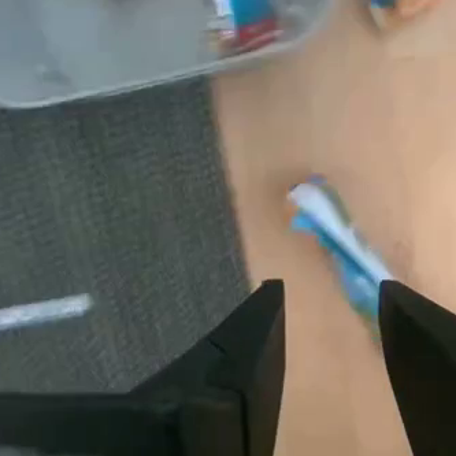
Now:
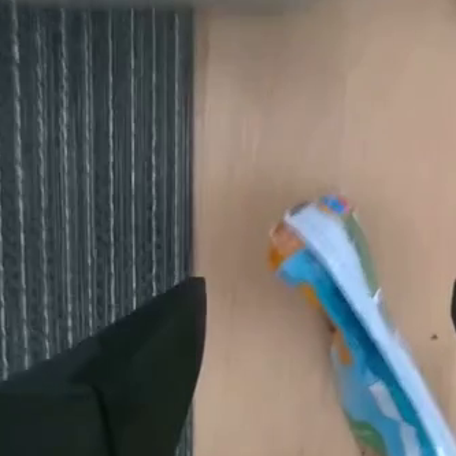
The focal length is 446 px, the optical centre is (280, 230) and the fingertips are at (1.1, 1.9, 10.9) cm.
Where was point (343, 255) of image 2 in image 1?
[325, 208]
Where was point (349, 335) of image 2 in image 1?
[337, 254]
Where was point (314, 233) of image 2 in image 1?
[305, 200]
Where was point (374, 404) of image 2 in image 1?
[362, 292]
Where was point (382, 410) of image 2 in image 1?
[367, 294]
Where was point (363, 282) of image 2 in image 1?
[341, 220]
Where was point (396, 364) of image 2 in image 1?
[370, 267]
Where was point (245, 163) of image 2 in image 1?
[258, 165]
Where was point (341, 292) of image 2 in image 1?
[326, 231]
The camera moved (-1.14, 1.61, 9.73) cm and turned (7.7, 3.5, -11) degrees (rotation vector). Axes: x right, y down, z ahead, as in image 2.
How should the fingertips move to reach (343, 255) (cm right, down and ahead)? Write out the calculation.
In image 1: (325, 208)
Lens distortion: small
Corrected for the turn = (325, 208) rotated by (-7.7, -3.5, 11) degrees = (295, 274)
Parallax in x = 295 - 343 = -48 px
Pixels from centre = 295 - 280 = 15 px
Depth = (focal length · move right - pixels from centre · move ahead) / parallax = (446 · (-1.14) - 15 · 9.73) / (-48) = (-508.44 - 145.95) / (-48) = -654.39 / (-48) = 13.6 cm
Right of the camera = (x - centre x) · depth / focal length = (343 - 280) · 13.6 / 446 = 1.9 cm
Down from the camera = (y - centre y) · depth / focal length = (255 - 230) · 13.6 / 446 = 0.8 cm
Offset = (right, down, depth) - fingertips = (1.9, 0.8, 13.6) - (1.1, 1.9, 10.9) = (0.8, -1.1, 2.7) cm
Is that point where the fingertips would close? no
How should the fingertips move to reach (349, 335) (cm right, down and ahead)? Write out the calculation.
In image 1: (337, 254)
Lens distortion: small
Corrected for the turn = (337, 254) rotated by (-7.7, -3.5, 11) degrees = (299, 322)
Parallax in x = 299 - 349 = -50 px
Pixels from centre = 299 - 280 = 19 px
Depth = (focal length · move right - pixels from centre · move ahead) / parallax = (446 · (-1.14) - 19 · 9.73) / (-50) = (-508.44 - 184.87) / (-50) = -693.31 / (-50) = 13.9 cm
Right of the camera = (x - centre x) · depth / focal length = (349 - 280) · 13.9 / 446 = 2.2 cm
Down from the camera = (y - centre y) · depth / focal length = (335 - 230) · 13.9 / 446 = 3.3 cm
Offset = (right, down, depth) - fingertips = (2.2, 3.3, 13.9) - (1.1, 1.9, 10.9) = (1.1, 1.4, 3.0) cm
Is that point where the fingertips would close? no
